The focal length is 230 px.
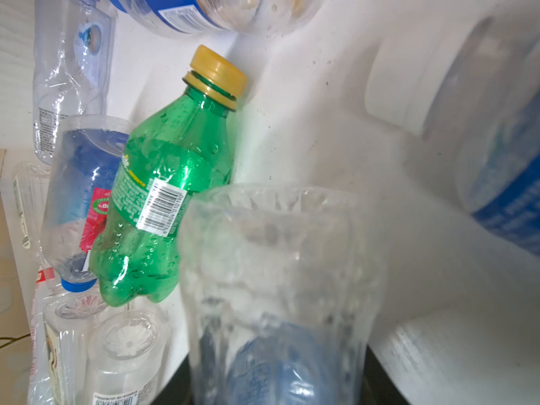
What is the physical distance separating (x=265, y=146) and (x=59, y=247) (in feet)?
0.65

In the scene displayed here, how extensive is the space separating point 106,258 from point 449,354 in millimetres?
196

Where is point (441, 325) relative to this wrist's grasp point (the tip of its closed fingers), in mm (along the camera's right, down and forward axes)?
(74, 3, 5)

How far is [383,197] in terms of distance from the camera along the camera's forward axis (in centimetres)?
10.8

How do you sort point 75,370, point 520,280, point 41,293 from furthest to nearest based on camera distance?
1. point 41,293
2. point 75,370
3. point 520,280

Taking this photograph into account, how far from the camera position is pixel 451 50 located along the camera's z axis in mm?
57

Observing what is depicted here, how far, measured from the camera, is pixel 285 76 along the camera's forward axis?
132mm

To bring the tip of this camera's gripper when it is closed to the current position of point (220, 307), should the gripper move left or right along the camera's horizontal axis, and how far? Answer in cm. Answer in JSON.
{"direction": "left", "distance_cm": 2.0}

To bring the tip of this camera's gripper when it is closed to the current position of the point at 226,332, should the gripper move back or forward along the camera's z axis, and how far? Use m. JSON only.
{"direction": "back", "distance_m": 0.025}

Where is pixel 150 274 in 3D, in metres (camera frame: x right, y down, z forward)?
(-0.081, 0.046, 0.158)

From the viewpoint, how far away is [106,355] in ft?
0.66

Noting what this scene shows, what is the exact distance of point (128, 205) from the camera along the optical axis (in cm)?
13.3

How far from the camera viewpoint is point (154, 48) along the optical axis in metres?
0.21

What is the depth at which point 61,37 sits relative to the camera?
0.712ft

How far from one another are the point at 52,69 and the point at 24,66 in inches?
1.56

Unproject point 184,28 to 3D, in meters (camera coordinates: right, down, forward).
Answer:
(-0.050, -0.096, 0.134)

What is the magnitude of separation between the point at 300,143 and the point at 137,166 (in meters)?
0.09

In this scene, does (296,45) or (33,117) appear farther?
(33,117)

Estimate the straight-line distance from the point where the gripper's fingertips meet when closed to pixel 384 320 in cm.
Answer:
5.9

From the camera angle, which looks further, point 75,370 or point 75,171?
point 75,370

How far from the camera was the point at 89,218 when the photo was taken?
0.579ft

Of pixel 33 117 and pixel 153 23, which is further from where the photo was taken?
pixel 33 117

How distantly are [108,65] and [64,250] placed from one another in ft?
0.59

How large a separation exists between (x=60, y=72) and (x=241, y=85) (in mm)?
223

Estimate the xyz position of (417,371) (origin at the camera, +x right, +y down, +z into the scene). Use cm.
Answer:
(7.1, 7.6, 10.8)

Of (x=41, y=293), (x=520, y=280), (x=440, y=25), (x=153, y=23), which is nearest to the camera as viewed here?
(x=440, y=25)

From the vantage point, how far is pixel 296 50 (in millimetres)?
127
